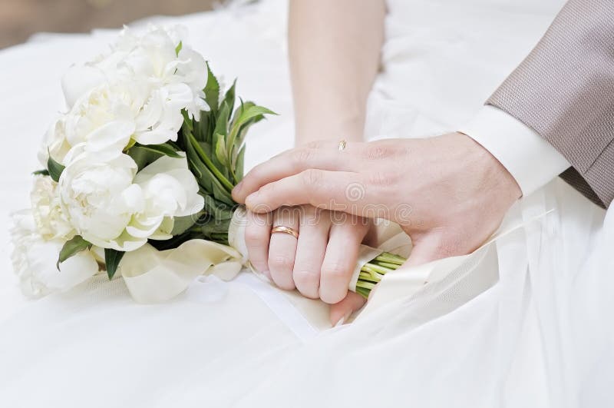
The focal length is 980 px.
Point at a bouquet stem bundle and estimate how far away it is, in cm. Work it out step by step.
Position in the image: (377, 272)
Opposite edges: (356, 290), (397, 255)
Apparent size = √((397 − 356)² + (290 − 255)²) = 54 px
True size ≈ 3.6 cm
Distance = focal length × true size / apparent size = 980 × 3.6 / 54 = 65.3 cm
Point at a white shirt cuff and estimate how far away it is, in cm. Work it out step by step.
Position in the image: (516, 148)
Opposite edges: (475, 116), (555, 177)
Apparent size = √((555 − 475)² + (177 − 116)²) = 101 px
True size ≈ 6.7 cm
Distance = focal length × true size / apparent size = 980 × 6.7 / 101 = 65.0 cm
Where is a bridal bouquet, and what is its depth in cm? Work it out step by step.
Position in the image: (144, 177)
Opposite edges: (37, 294), (233, 85)
Apparent size = √((233 − 37)² + (294 − 85)²) = 287 px
True size ≈ 18.2 cm
Distance = focal length × true size / apparent size = 980 × 18.2 / 287 = 62.1 cm
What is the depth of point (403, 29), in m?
0.875
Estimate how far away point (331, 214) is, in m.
0.657
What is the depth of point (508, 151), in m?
0.648
